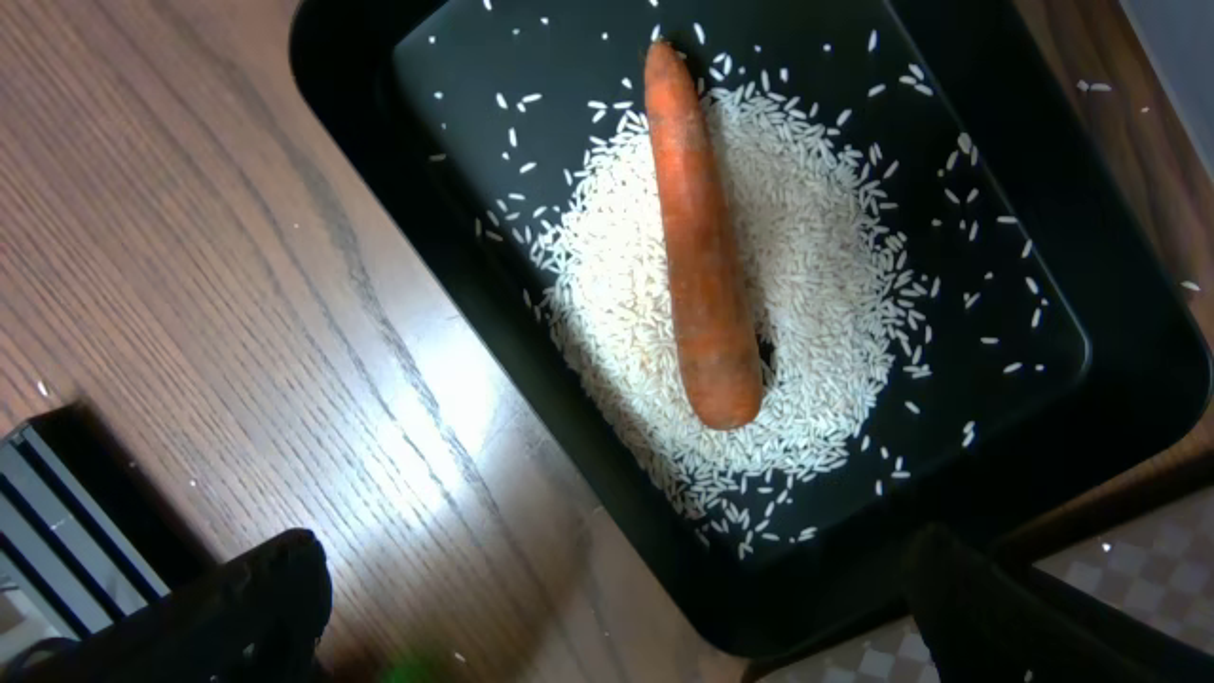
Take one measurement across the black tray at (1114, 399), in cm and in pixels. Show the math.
Real span ~ 19.0 cm
Opposite edges: (504, 365), (1030, 44)
Apparent span = sqrt((1030 - 504)**2 + (365 - 44)**2) = 616 px
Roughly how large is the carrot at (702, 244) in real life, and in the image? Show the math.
Real span ~ 12.9 cm
Opposite edges: (675, 49), (728, 427)
Apparent span = sqrt((728 - 675)**2 + (427 - 49)**2) = 382 px
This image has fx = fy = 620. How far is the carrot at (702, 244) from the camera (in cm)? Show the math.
Depth = focal length * real span / apparent span = 620 * 12.9 / 382 = 20.9 cm
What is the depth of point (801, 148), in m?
0.219
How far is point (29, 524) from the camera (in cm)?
26.4
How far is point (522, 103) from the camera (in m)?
0.225
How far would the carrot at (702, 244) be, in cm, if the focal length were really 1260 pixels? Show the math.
Depth = focal length * real span / apparent span = 1260 * 12.9 / 382 = 42.5 cm
